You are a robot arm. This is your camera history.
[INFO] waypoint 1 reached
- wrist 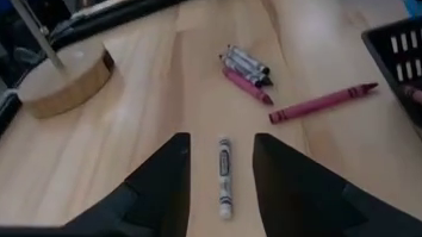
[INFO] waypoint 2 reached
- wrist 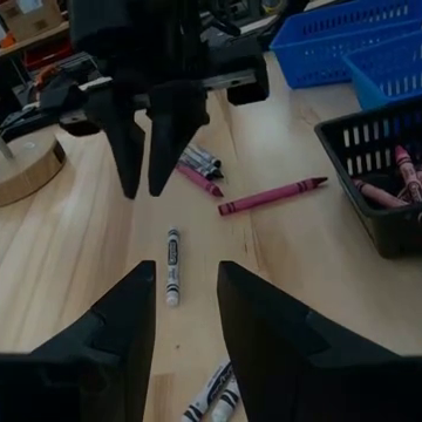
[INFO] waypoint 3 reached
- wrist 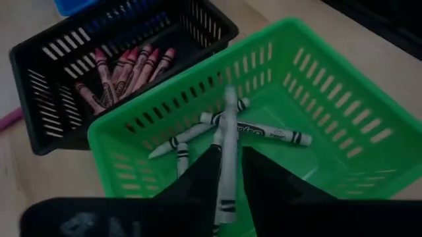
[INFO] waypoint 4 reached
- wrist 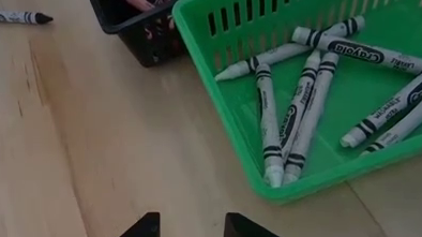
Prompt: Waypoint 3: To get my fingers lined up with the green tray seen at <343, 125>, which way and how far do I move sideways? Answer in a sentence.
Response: The arm's lateral step to align the jaws with the green tray seen at <343, 125> is 0.077m to the right.

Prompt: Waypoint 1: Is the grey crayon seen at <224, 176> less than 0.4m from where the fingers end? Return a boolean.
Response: true

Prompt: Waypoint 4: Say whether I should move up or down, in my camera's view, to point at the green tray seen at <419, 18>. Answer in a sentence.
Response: As shown by the wrist cam, the gripper reaches the green tray seen at <419, 18> in aim by moving up.

